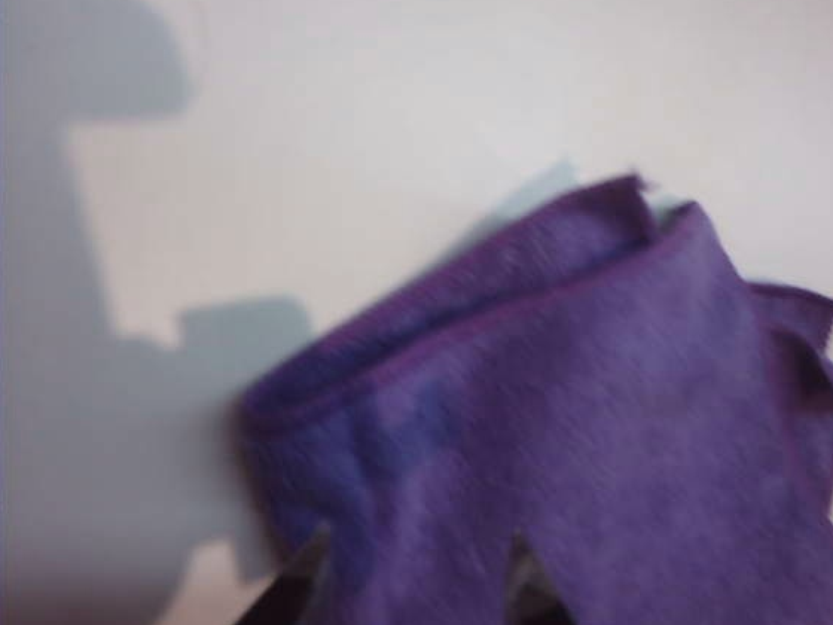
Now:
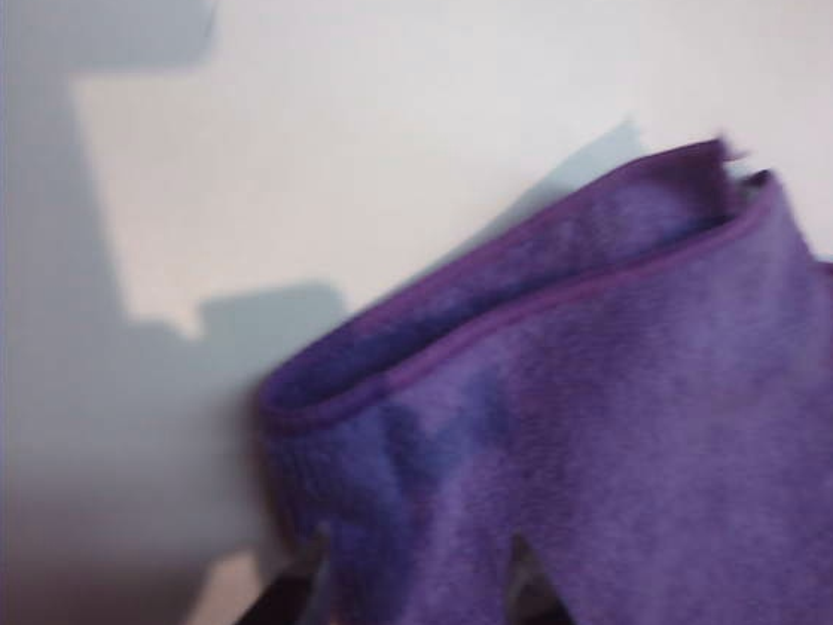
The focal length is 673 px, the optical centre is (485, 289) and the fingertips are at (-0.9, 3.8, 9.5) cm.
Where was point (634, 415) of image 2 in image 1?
[573, 418]
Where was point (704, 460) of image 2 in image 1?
[643, 461]
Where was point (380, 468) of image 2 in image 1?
[348, 466]
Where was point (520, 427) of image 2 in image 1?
[473, 430]
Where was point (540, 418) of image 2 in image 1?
[490, 423]
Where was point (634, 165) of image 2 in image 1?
[565, 198]
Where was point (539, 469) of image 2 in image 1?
[490, 469]
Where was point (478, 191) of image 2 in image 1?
[431, 222]
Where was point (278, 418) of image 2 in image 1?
[257, 421]
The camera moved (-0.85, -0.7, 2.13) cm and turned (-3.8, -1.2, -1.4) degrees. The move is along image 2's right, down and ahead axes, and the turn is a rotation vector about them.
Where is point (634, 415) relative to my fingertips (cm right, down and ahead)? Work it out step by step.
Match in image 1: (573, 418)
Lens distortion: small
With the camera's turn undone = (573, 418) rotated by (3.8, 1.2, 1.4) degrees = (584, 375)
Shift in x = 584 - 634 = -50 px
Pixels from centre = 584 - 485 = 99 px
Depth = (focal length * move right - pixels from centre * move ahead) / shift = (673 * (-0.85) - 99 * 2.13) / (-50) = (-572.05 - 210.87) / (-50) = -782.92 / (-50) = 15.7 cm
Right of the camera = (x - centre x) * depth / focal length = (634 - 485) * 15.7 / 673 = 3.5 cm
Down from the camera = (y - centre y) * depth / focal length = (415 - 289) * 15.7 / 673 = 2.9 cm
Offset = (right, down, depth) - fingertips = (3.5, 2.9, 15.7) - (-0.9, 3.8, 9.5) = (4.4, -0.9, 6.2) cm
Would closing now pinch that exact spot? no
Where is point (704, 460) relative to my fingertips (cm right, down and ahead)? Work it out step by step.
Match in image 1: (643, 461)
Lens distortion: small
With the camera's turn undone = (643, 461) rotated by (3.8, 1.2, 1.4) degrees = (652, 419)
Shift in x = 652 - 704 = -52 px
Pixels from centre = 652 - 485 = 167 px
Depth = (focal length * move right - pixels from centre * move ahead) / shift = (673 * (-0.85) - 167 * 2.13) / (-52) = (-572.05 - 355.71) / (-52) = -927.76 / (-52) = 17.8 cm
Right of the camera = (x - centre x) * depth / focal length = (704 - 485) * 17.8 / 673 = 5.8 cm
Down from the camera = (y - centre y) * depth / focal length = (460 - 289) * 17.8 / 673 = 4.5 cm
Offset = (right, down, depth) - fingertips = (5.8, 4.5, 17.8) - (-0.9, 3.8, 9.5) = (6.7, 0.7, 8.3) cm
Would closing now pinch that exact spot? no
